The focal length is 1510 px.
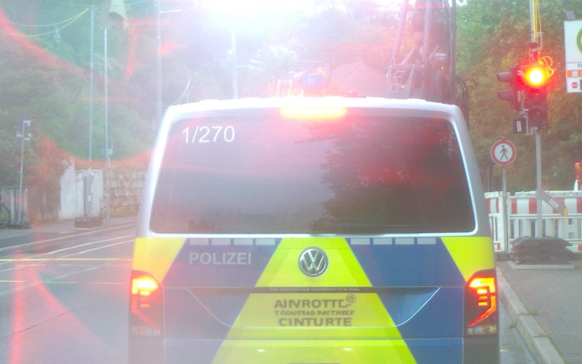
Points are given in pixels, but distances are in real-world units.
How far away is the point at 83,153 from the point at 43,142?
19.7ft

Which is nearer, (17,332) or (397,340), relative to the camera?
(397,340)

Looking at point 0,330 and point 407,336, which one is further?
point 0,330

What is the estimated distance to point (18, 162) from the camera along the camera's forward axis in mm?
42718

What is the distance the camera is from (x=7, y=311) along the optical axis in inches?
672

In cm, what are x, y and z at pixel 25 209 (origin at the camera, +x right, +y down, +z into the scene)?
(-717, 75, 4086)

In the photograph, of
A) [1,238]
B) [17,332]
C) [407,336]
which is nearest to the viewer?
[407,336]

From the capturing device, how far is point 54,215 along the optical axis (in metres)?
44.2

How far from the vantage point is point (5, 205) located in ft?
121

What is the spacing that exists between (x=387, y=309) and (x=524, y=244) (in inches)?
623

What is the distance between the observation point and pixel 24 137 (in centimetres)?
4307

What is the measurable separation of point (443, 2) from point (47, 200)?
20.0 metres

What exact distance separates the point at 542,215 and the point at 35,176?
19740mm

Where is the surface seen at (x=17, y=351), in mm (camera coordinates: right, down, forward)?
(-2450, 1504, 13534)

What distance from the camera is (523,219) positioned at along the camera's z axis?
24.1 m

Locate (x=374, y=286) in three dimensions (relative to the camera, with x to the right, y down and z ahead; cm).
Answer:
(39, 48, 697)

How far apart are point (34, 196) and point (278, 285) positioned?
34.3 metres

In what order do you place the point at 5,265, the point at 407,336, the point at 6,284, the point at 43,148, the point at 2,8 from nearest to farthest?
1. the point at 407,336
2. the point at 6,284
3. the point at 5,265
4. the point at 43,148
5. the point at 2,8

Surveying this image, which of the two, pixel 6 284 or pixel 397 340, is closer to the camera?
pixel 397 340

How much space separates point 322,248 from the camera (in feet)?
22.9

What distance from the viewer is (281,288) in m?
6.99

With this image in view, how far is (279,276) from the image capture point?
6.99m

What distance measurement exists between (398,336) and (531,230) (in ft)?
64.3
